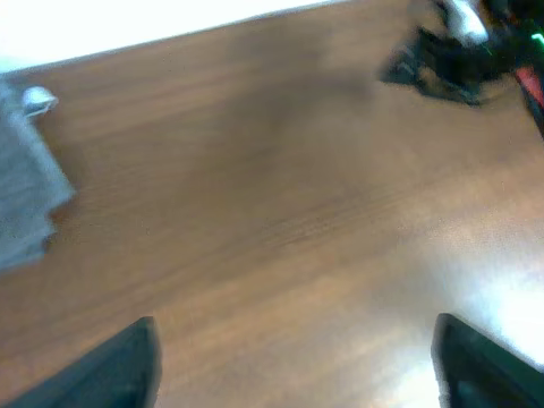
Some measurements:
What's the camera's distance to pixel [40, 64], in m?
Looks like 0.601 m.
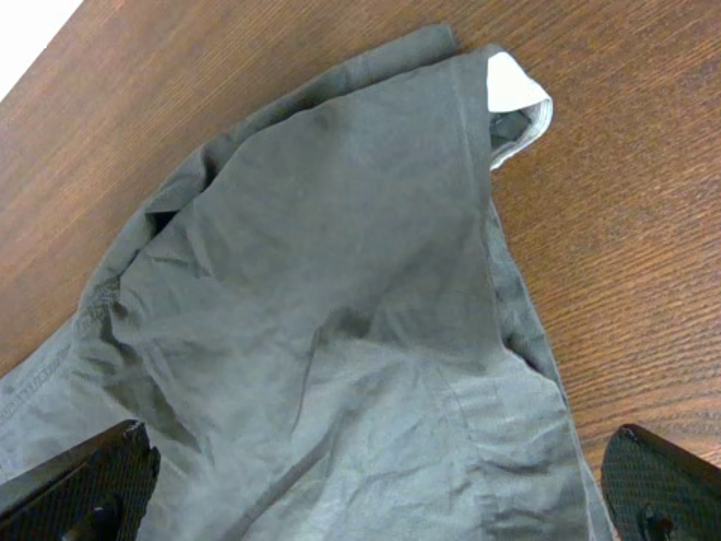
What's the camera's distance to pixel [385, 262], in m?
Looks like 0.240 m.
